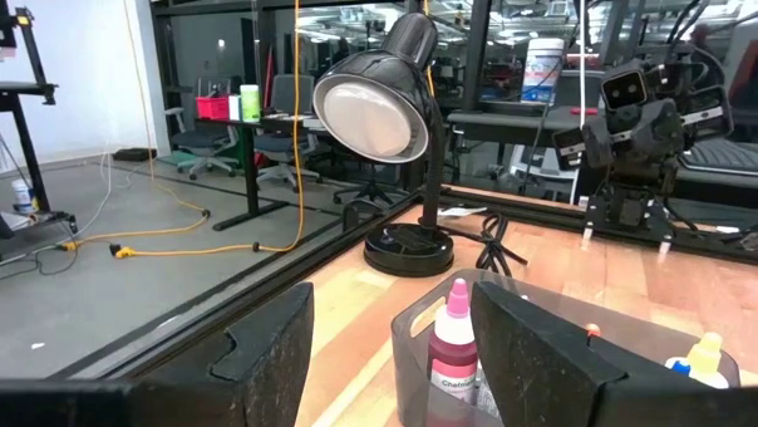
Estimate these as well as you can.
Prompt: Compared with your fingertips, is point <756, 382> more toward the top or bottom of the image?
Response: bottom

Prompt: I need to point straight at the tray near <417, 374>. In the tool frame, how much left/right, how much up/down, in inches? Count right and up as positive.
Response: [1.0, -4.7]

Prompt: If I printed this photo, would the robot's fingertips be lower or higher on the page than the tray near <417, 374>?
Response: higher

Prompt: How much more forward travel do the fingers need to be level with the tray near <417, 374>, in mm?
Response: 116

